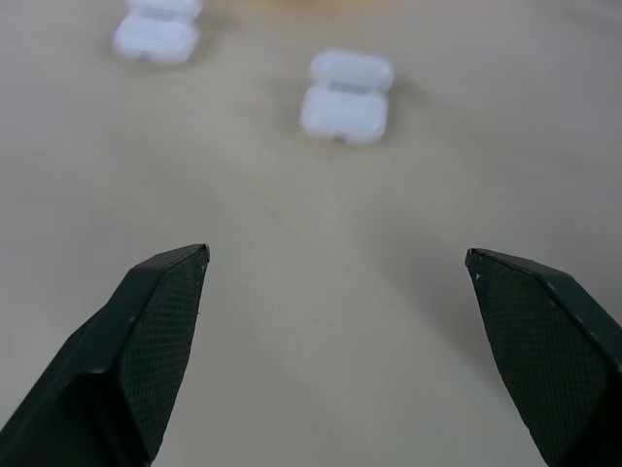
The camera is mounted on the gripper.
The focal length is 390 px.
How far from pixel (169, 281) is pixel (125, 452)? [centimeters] approx. 3.0 cm
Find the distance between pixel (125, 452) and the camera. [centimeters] approx. 6.2 cm
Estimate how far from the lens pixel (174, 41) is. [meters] approx. 0.259 m
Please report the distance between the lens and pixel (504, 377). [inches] approx. 3.2 in
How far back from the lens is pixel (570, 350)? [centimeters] approx. 6.3 cm
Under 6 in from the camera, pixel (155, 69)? no
